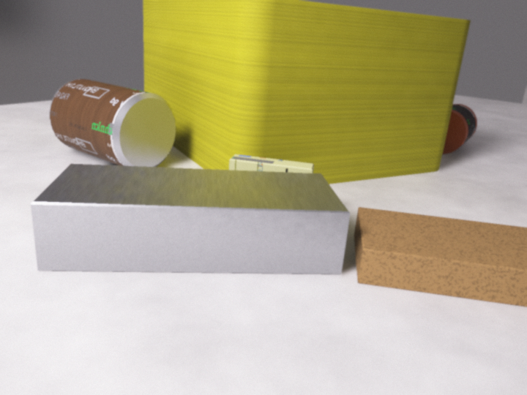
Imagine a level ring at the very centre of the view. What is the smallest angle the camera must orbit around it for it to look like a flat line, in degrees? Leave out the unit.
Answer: 20
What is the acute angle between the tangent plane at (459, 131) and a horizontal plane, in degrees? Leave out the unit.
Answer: 90
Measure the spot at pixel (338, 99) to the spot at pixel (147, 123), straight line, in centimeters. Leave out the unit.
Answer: 18
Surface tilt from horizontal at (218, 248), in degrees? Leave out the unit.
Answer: 90
